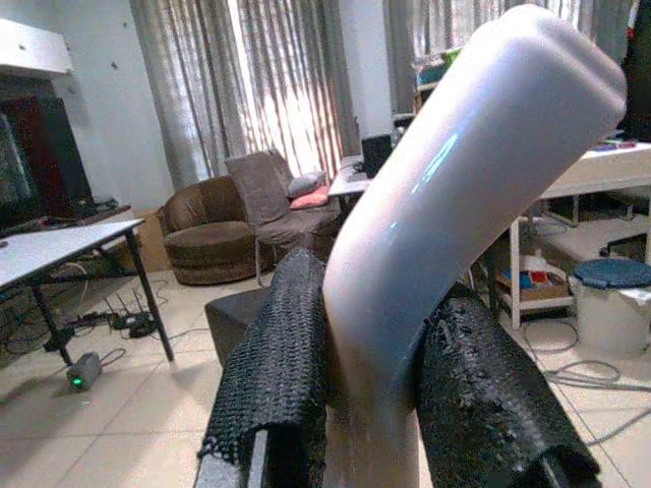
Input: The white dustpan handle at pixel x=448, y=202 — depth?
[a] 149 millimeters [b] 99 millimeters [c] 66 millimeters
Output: c
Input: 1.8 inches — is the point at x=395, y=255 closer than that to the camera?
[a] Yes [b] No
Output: b
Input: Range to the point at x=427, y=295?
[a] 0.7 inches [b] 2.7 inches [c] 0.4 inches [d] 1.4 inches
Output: b
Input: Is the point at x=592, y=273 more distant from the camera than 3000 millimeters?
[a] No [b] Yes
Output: a
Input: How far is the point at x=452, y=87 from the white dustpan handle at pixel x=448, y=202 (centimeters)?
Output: 2.0 centimeters.
